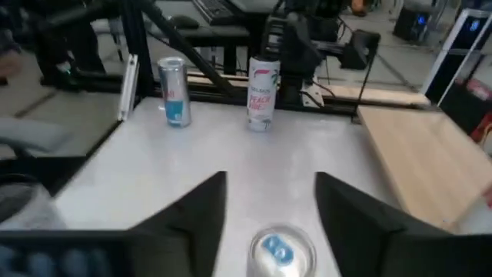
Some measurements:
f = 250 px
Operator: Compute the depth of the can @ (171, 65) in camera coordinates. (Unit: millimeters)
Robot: It's about 492 mm away.
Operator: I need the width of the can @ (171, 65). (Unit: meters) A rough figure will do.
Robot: Somewhere near 0.05 m.
